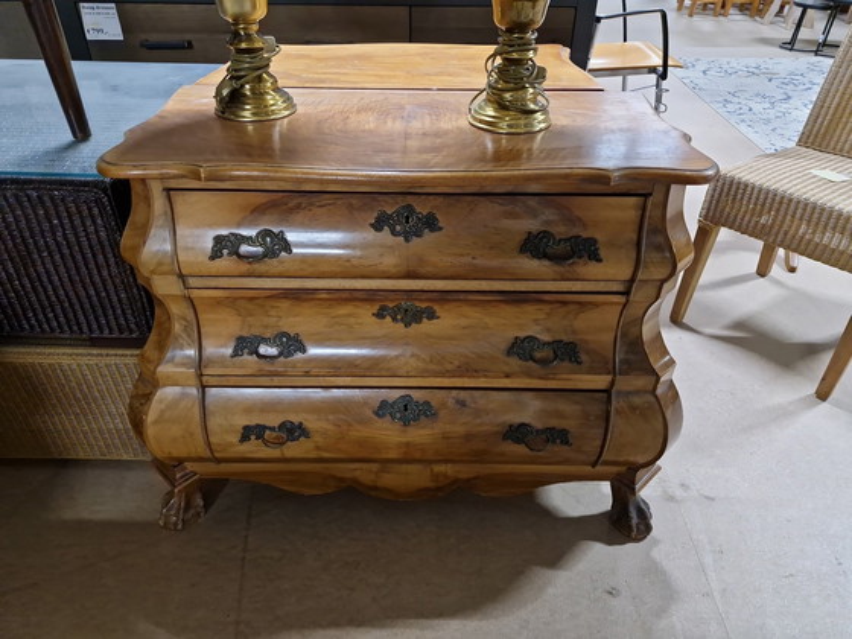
Is the wooden chest of drawers located at [405, 295]'s width under 6 feet?
[A] No [B] Yes
Answer: [B]
Which is nearer to the camera, would you say: the carved claw foot located at [181, 499] or the wooden chest of drawers located at [405, 295]?
[A] the wooden chest of drawers [B] the carved claw foot
Answer: [A]
How long is the drawer front located at [408, 233] in reality?
[A] 1.5 feet [B] 2.4 feet
Answer: [B]
Does the carved claw foot located at [181, 499] measure less than 0.5 feet from side to side?
[A] Yes [B] No
Answer: [A]
The bottom drawer located at [406, 425] and the middle drawer located at [406, 335]: distance?
[A] 0.3 feet [B] 0.6 feet
Answer: [B]
The length of the carved claw foot located at [181, 499] is what?
[A] 0.4 feet [B] 0.9 feet
Answer: [A]
Can u tell how long the middle drawer located at [406, 335] is
[A] 1.2 feet [B] 2.3 feet
Answer: [B]
